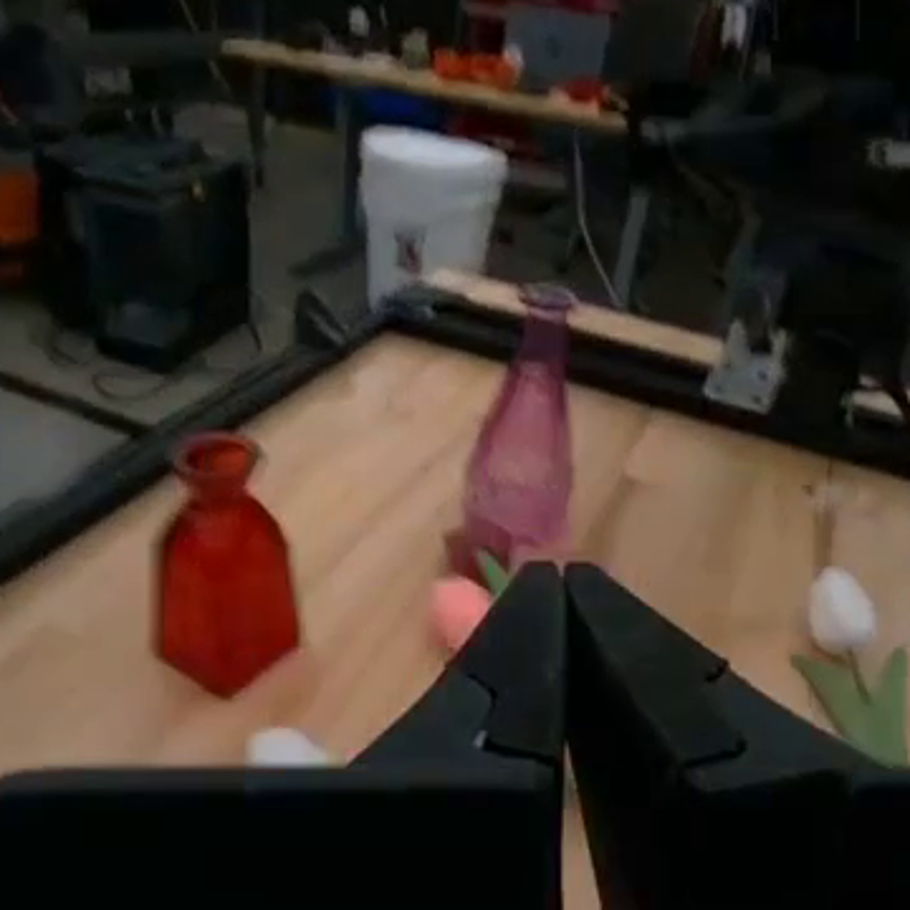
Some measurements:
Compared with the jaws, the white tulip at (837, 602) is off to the right.
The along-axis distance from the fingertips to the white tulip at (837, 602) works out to 297 mm.
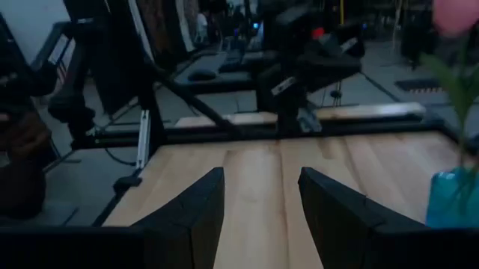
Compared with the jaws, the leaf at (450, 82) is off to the right.
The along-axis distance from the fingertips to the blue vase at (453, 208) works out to 175 mm.
